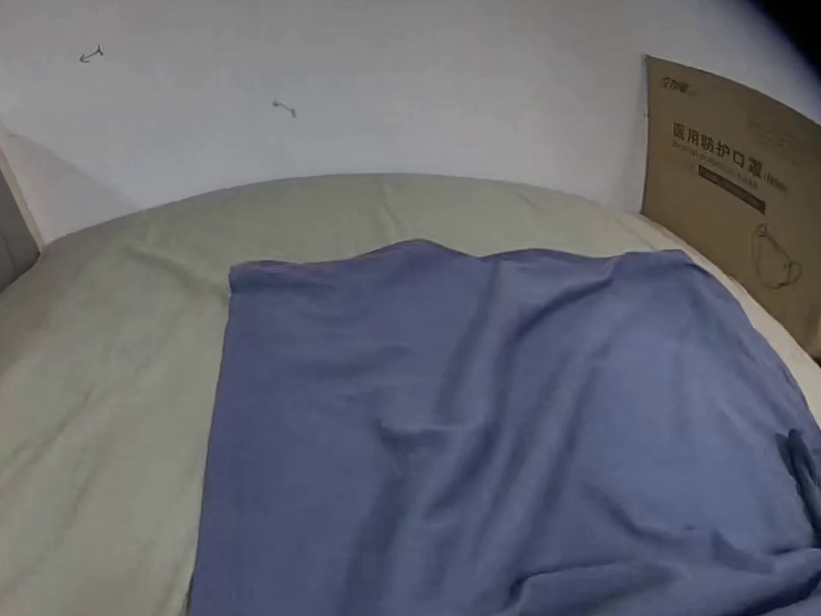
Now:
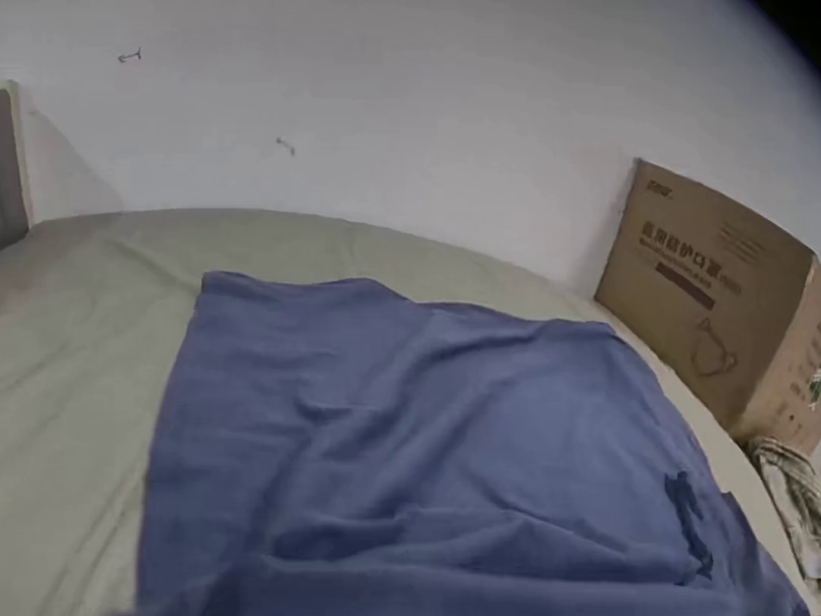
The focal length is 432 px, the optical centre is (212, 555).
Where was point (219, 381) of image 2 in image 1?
[274, 411]
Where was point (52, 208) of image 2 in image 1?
[59, 225]
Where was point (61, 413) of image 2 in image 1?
[95, 486]
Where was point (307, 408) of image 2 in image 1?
[386, 432]
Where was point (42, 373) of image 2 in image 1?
[68, 432]
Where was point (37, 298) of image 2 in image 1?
[55, 335]
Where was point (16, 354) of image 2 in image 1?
[38, 410]
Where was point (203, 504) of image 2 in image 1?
[277, 600]
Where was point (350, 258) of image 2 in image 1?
[389, 217]
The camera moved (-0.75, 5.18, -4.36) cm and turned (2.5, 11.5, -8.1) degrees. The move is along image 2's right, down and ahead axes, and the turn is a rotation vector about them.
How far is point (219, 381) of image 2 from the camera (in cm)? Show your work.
In image 1: (274, 411)
Lens distortion: too large to triangulate
Depth ≈ 28.4 cm
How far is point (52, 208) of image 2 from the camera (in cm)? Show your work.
In image 1: (59, 225)
Lens distortion: too large to triangulate
Depth ≈ 75.4 cm
